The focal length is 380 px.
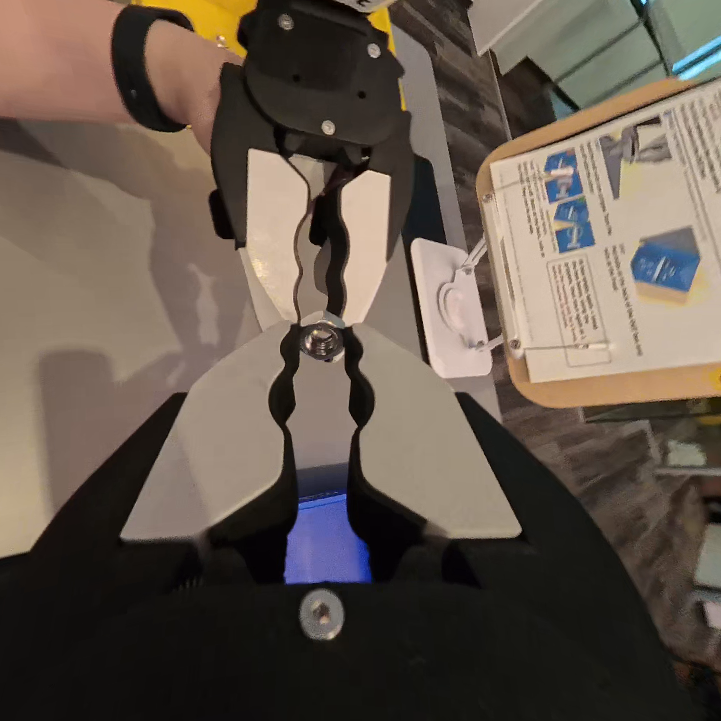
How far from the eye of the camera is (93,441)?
0.928 feet

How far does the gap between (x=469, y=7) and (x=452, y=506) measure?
4003 millimetres

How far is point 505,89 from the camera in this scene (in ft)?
10.20

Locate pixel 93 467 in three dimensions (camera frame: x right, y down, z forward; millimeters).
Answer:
(-208, 82, 281)

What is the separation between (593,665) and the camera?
0.166 feet

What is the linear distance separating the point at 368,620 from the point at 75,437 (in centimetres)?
31.5

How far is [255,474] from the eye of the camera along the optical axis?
73 mm

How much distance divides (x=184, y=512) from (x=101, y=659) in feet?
0.07

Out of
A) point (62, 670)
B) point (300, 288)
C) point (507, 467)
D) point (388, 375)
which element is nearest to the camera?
point (62, 670)

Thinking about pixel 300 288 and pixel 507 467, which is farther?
pixel 300 288

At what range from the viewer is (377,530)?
0.243ft

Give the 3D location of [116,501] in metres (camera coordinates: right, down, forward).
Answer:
(-0.044, 0.025, 0.066)

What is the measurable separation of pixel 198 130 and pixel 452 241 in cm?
55.1

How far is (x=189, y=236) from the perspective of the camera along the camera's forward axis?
0.36 meters

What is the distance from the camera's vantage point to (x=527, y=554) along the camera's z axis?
0.213ft

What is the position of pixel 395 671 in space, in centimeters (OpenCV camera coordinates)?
(0.4, 3.7, 4.7)

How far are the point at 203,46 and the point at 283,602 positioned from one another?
0.26 m

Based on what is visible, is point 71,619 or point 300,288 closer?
point 71,619

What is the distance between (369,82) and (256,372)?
0.484ft

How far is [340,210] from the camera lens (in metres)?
0.17

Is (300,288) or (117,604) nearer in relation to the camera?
(117,604)

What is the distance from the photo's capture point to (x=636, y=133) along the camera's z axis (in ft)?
1.44

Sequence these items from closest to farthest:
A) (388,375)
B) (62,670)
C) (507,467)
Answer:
(62,670) < (507,467) < (388,375)
